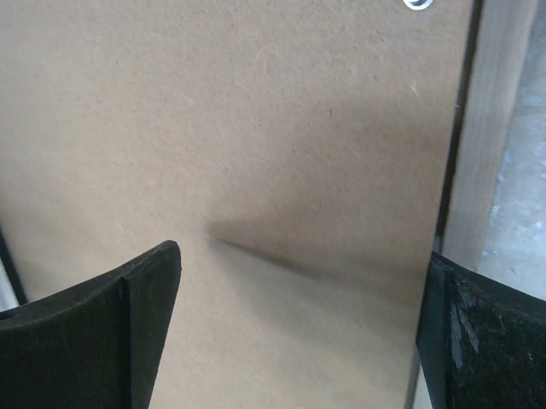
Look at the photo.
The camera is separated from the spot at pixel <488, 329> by 3.1 in.
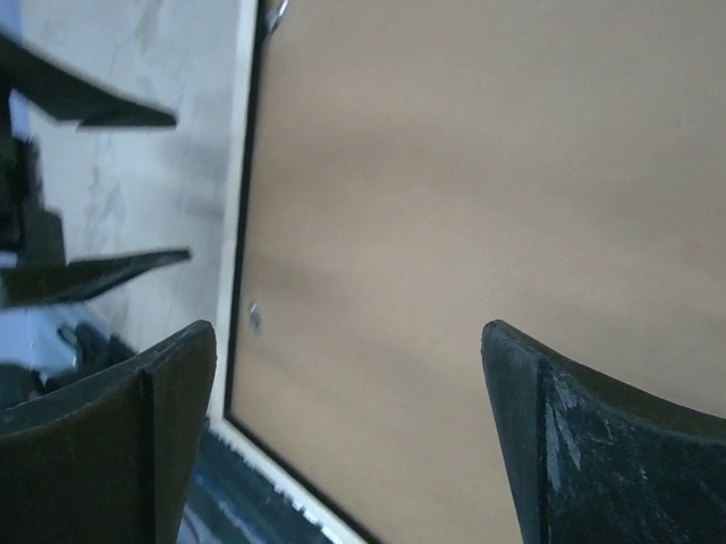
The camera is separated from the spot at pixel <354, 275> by 11.0 in.
